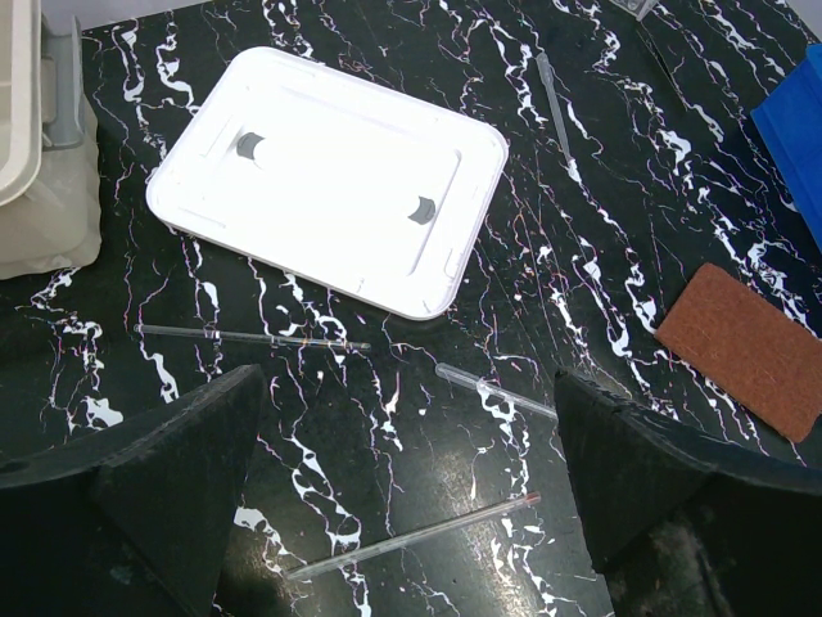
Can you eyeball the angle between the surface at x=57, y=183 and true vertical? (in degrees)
10 deg
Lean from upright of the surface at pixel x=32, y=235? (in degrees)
7 deg
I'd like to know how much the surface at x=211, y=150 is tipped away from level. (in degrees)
21 deg
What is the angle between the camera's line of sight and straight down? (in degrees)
21 deg
